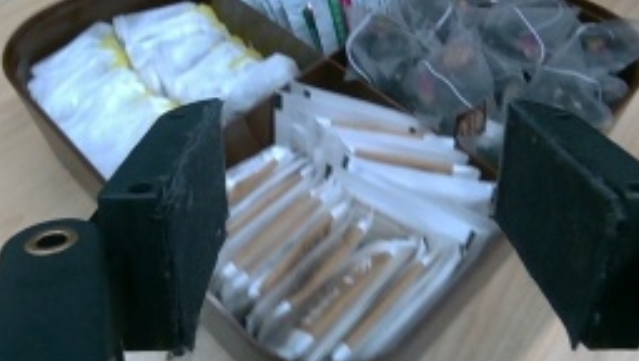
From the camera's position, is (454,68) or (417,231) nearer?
(417,231)

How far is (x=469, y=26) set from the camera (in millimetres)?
284

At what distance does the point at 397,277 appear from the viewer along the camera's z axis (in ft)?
0.69

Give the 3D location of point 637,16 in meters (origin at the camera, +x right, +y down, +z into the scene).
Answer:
(0.230, -0.119, 0.383)

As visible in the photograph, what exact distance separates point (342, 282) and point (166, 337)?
0.13m

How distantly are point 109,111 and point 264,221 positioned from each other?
119mm

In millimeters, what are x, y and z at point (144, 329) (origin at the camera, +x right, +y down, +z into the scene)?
(-26, 22, 82)

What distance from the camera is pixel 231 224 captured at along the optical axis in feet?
0.74

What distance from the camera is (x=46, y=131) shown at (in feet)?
0.91

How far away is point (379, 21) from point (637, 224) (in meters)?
0.22

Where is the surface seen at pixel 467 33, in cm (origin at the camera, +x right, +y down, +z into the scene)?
(7.7, -7.7, 28.0)

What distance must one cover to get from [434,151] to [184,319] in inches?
7.04

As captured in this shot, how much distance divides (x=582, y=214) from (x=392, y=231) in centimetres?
14.6

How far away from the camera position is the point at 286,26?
0.989 feet

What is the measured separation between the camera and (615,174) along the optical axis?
0.08m

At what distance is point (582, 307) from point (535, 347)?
0.18 metres

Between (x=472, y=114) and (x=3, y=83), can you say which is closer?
(x=472, y=114)

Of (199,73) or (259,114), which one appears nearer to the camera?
(259,114)

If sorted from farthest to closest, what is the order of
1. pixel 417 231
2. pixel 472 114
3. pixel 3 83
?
pixel 3 83 → pixel 472 114 → pixel 417 231

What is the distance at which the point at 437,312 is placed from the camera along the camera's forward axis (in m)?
0.20

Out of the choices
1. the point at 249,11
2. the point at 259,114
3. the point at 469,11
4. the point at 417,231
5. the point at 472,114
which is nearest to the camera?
the point at 417,231

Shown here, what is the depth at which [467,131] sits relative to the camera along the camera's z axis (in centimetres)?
24.7

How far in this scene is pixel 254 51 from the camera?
0.33 m
